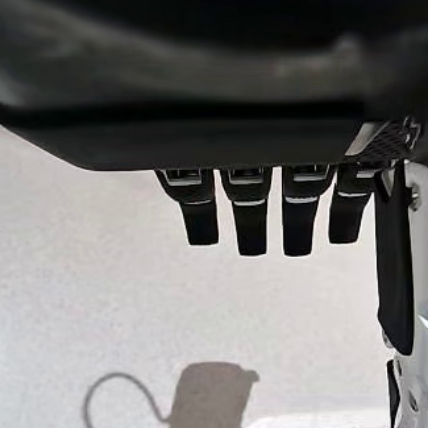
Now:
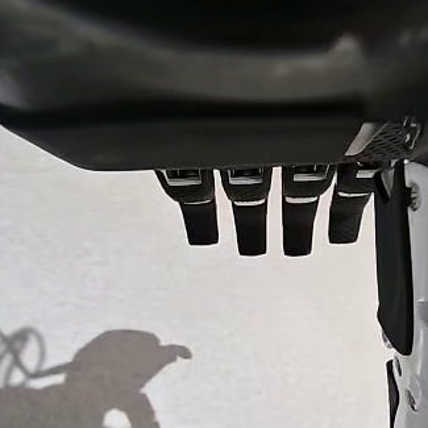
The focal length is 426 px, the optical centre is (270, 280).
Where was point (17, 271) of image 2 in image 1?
[53, 345]
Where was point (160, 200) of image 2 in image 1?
[150, 230]
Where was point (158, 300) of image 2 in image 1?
[186, 319]
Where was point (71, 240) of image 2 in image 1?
[88, 298]
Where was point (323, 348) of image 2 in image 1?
[357, 299]
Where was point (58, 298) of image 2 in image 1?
[97, 353]
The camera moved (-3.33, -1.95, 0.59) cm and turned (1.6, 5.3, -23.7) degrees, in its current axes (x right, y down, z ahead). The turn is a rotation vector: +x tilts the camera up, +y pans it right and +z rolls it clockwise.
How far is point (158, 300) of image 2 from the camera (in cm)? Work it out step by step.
Match in image 1: (186, 319)
Lens distortion: small
Without the rotation = (186, 319) rotated by (-1.6, -5.3, 23.7) degrees = (134, 286)
Parallax in x = 134 - 158 = -24 px
Pixels from centre = 134 - 270 = -136 px
Depth = (focal length * move right - pixels from centre * move ahead) / parallax = (426 * (-3.33) - (-136) * 0.59) / (-24) = (-1418.58 - (-80.24)) / (-24) = -1338.34 / (-24) = 55.8 cm
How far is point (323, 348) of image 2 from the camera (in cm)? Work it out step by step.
Match in image 1: (357, 299)
Lens distortion: small
Without the rotation = (357, 299) rotated by (-1.6, -5.3, 23.7) degrees = (301, 335)
Parallax in x = 301 - 323 = -22 px
Pixels from centre = 301 - 270 = 31 px
Depth = (focal length * move right - pixels from centre * move ahead) / parallax = (426 * (-3.33) - 31 * 0.59) / (-22) = (-1418.58 - 18.29) / (-22) = -1436.87 / (-22) = 65.3 cm
